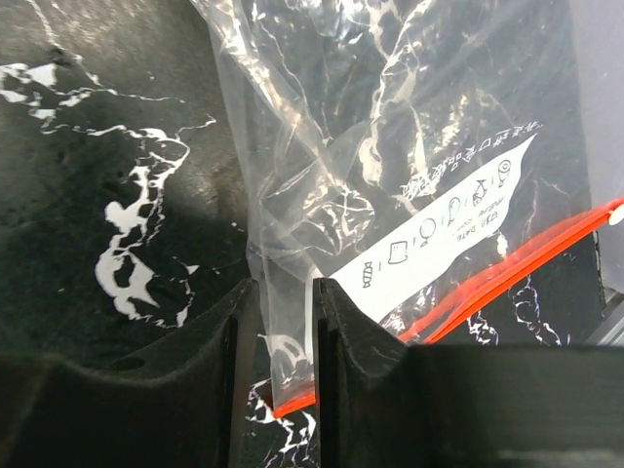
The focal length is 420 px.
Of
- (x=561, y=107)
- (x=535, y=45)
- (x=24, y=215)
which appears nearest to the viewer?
(x=24, y=215)

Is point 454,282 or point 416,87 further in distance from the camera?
point 454,282

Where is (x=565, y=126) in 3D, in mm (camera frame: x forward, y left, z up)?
(240, -143, 61)

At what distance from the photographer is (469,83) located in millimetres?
195

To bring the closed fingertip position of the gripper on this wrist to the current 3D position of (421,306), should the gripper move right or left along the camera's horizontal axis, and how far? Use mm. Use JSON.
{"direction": "right", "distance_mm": 66}

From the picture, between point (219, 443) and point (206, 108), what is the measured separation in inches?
4.05

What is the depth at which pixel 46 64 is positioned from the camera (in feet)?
0.378

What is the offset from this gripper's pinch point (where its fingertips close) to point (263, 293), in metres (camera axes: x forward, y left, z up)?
(0.022, 0.010, -0.006)

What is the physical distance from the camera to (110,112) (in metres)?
0.126

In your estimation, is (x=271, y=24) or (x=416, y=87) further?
(x=416, y=87)

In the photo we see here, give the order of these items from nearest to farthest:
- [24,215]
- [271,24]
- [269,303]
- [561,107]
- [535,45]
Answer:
[24,215], [271,24], [269,303], [535,45], [561,107]

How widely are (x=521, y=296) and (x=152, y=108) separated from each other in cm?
23.9

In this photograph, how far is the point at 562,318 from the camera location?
0.301 m

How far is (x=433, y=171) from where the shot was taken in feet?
0.649

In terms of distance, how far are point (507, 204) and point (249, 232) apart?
0.150m

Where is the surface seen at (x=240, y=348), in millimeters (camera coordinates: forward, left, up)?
(103, 18, -28)

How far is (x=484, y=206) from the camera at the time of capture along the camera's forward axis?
0.221 meters

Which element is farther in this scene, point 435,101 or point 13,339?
point 435,101

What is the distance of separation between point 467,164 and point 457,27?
62 millimetres

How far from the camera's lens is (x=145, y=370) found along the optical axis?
0.227 ft

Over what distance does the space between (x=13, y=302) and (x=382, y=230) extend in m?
0.140

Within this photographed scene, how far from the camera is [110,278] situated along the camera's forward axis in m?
0.139

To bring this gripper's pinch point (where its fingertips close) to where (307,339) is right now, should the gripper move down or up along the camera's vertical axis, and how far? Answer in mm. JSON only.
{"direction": "down", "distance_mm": 28}

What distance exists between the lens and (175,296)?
0.152 m

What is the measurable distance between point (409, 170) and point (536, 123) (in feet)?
0.295

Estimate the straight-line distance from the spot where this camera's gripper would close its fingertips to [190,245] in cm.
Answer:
3.6

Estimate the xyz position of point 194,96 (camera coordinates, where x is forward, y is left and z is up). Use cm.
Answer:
(13.7, 3.8, 4.5)
